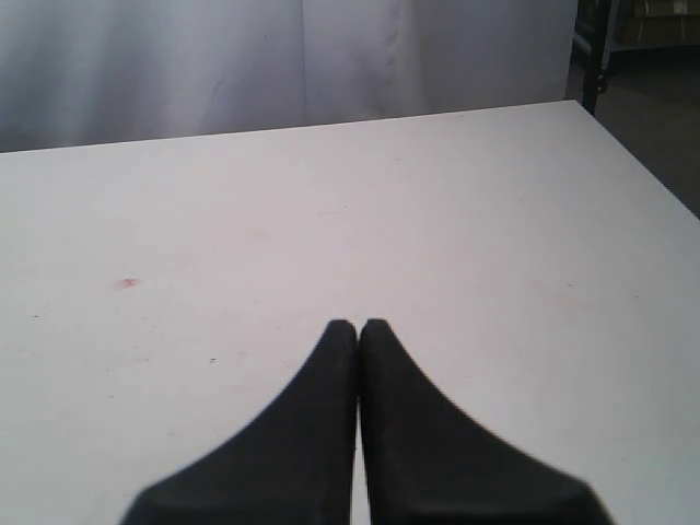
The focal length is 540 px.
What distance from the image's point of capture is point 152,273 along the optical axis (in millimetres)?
442

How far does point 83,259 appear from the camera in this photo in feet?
1.525

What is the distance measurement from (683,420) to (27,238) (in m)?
0.527

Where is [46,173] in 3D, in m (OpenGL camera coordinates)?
(-0.333, 0.074, -0.600)

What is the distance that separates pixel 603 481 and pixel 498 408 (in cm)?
6.3

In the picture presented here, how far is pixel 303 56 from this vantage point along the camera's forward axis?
0.691 m

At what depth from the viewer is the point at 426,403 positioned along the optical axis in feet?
0.266

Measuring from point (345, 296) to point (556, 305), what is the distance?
15.2cm

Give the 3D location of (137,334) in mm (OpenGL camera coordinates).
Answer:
(-151, -67, -388)

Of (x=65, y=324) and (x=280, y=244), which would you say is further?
(x=280, y=244)

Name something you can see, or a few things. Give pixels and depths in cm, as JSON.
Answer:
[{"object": "bare table", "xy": [459, 218], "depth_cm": 48.0}]

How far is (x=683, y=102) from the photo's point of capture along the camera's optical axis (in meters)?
2.507

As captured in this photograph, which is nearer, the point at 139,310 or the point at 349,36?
the point at 139,310

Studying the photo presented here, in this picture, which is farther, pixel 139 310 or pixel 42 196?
pixel 42 196

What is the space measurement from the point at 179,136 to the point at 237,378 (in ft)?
1.573

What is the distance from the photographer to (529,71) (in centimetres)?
71.8

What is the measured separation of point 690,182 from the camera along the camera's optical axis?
6.385 ft

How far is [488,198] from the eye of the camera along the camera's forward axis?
50.3 cm
